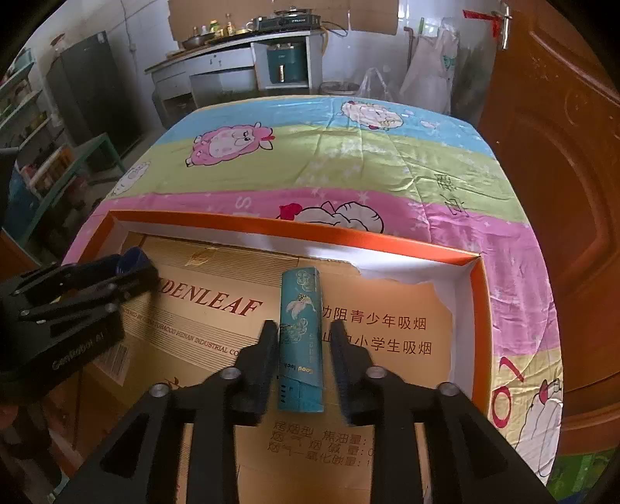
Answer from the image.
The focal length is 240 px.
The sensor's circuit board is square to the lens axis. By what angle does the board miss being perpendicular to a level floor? 55 deg
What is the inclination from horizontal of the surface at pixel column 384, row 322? 2 deg
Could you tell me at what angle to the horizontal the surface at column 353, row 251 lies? 80 deg
